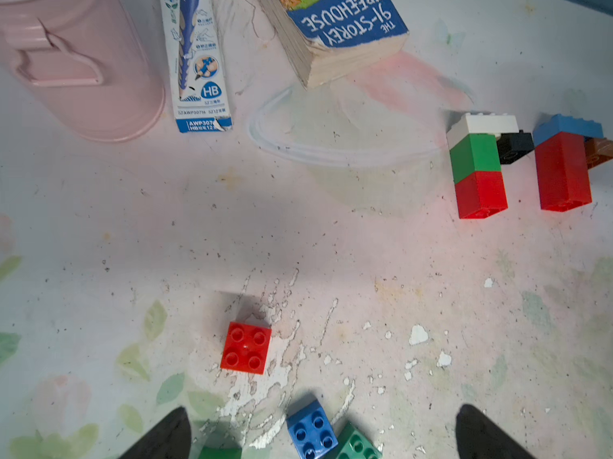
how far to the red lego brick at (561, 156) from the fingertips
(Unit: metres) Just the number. 0.376
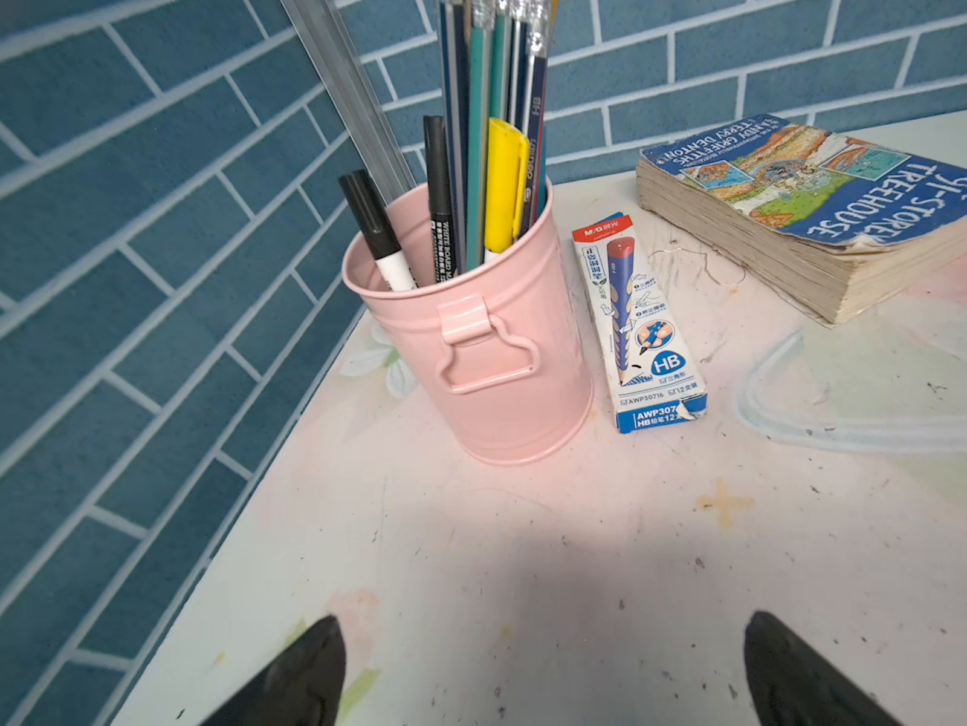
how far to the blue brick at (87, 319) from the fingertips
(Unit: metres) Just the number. 0.331
